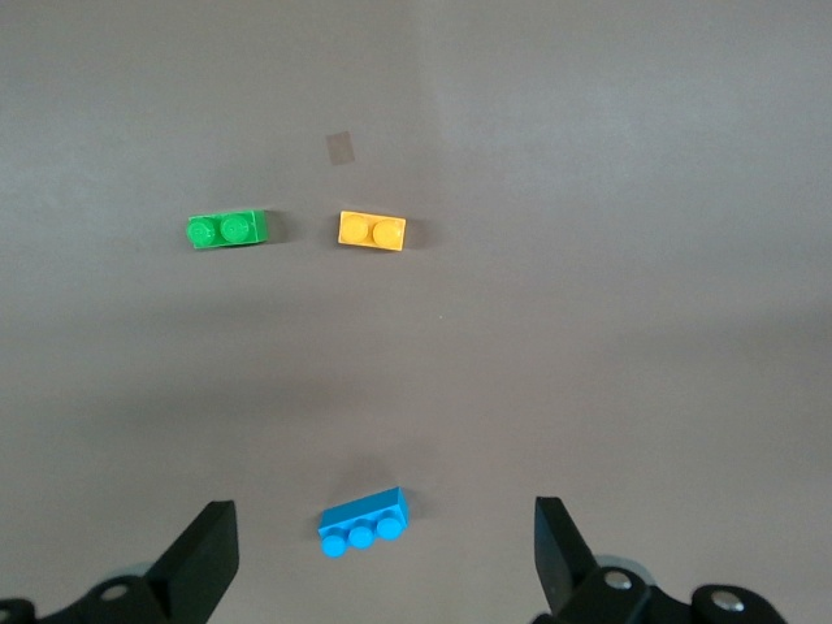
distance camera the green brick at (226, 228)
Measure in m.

0.467 m, roughly.

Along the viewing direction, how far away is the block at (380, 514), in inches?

About 21.6 in.

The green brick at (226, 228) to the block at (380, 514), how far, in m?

That's roughly 0.338 m.

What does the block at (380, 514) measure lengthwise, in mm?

around 100 mm

